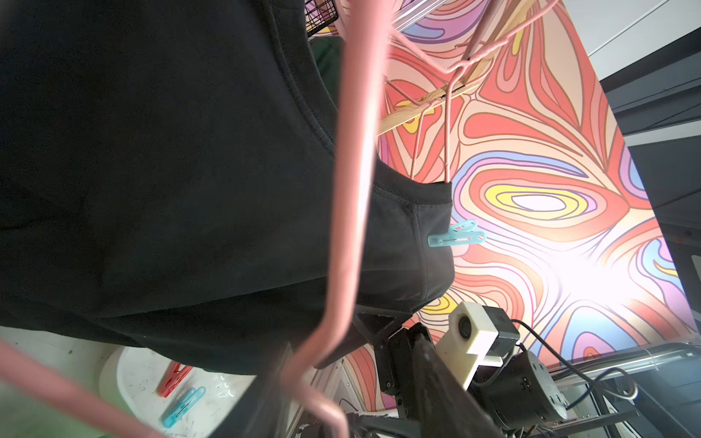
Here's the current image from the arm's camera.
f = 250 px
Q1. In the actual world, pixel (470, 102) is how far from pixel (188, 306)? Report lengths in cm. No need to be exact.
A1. around 72 centimetres

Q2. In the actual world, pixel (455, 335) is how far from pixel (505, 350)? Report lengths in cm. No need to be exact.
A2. around 4 centimetres

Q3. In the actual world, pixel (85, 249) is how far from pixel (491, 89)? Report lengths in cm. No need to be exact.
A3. around 81 centimetres

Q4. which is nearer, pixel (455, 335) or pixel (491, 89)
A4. pixel (455, 335)

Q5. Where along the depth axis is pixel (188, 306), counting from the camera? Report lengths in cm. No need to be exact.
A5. around 28 centimetres

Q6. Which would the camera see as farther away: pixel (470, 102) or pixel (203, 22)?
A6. pixel (470, 102)

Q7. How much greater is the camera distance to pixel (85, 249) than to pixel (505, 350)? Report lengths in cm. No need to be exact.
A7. around 4 centimetres

